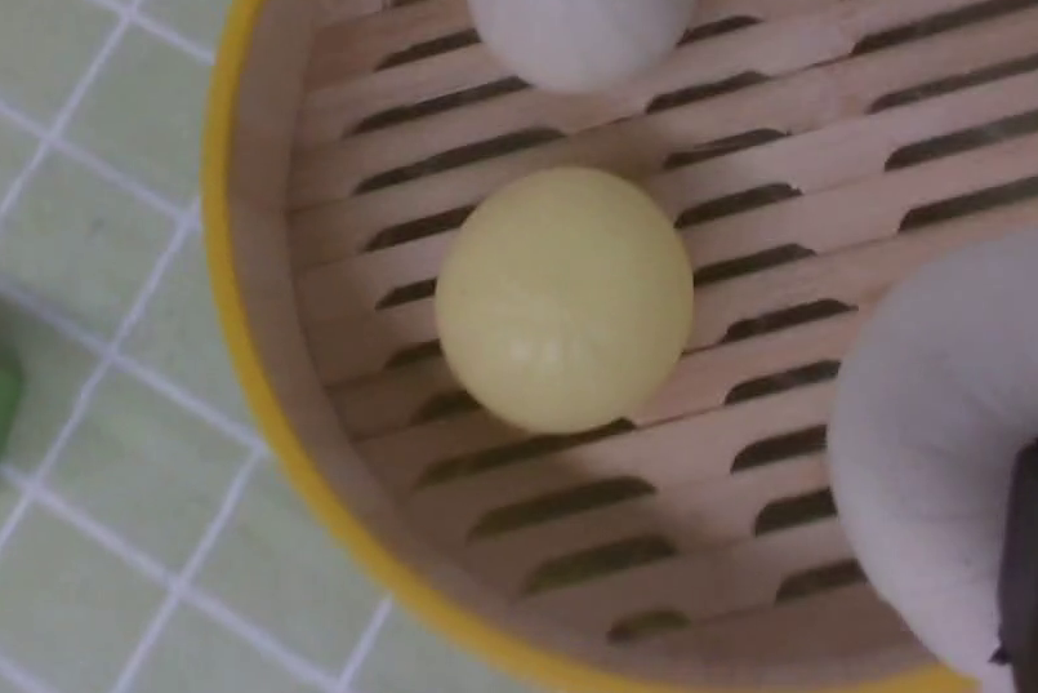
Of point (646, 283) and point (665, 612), point (665, 612) is lower.
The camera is 28.9 cm above the work surface.
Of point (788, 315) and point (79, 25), point (788, 315) is higher.
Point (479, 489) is 3.2 cm above the work surface.
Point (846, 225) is 2.6 cm above the work surface.
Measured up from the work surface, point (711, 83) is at 2.0 cm.
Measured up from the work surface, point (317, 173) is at 3.4 cm.
